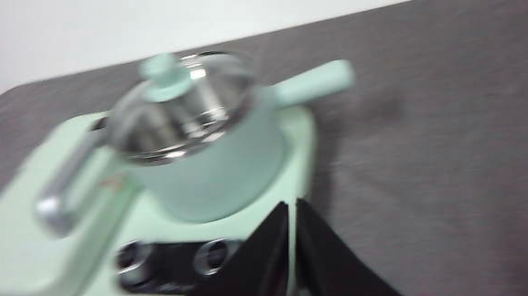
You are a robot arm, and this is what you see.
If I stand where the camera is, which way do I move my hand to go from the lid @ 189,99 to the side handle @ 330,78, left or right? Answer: right
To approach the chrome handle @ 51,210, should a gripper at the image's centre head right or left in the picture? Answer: left
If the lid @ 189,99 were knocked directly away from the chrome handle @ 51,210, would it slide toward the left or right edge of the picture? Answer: right
